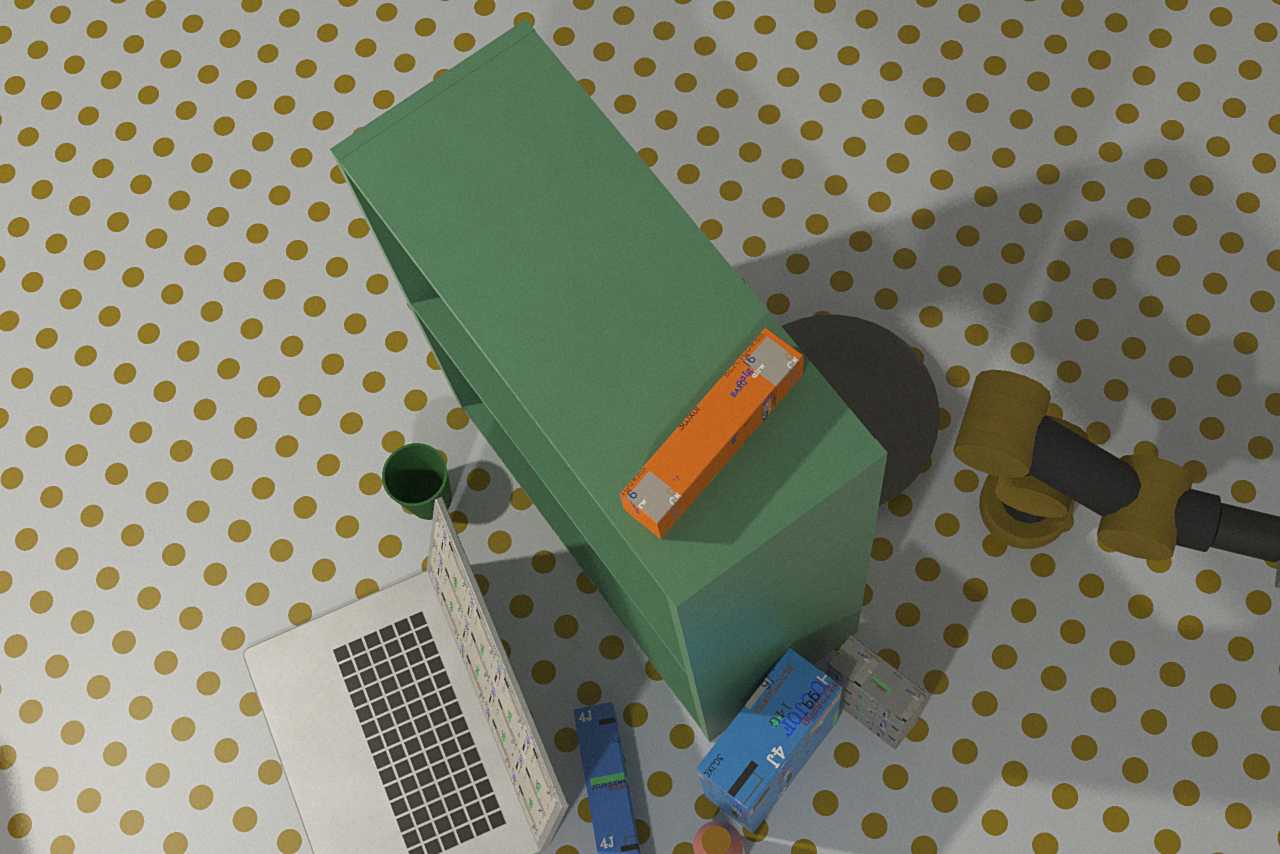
[request] Distance of the spot at (801, 321) from the lens?
[reply] The spot at (801, 321) sits about 7.0 ft away.
[request] Which of the cup at (417, 479) and the box at (770, 740) is at the greater distance from the camera?
[reply] My answer is the cup.
[request] Say the depth of the laptop at (408, 721).
[reply] I'd estimate 6.6 ft.
[request] How far apart are the spot at (151, 691) and the spot at (801, 321) in real space, point to point?
[reply] About 2.9 ft, straight-line.
[request] how far away is the spot at (362, 806) from the camera in this shot
[reply] I'd estimate 6.5 ft.
[request] What's the as-the-crow-flies distance from the spot at (404, 629) to the laptop at (408, 721)?
[reply] approx 0.3 ft
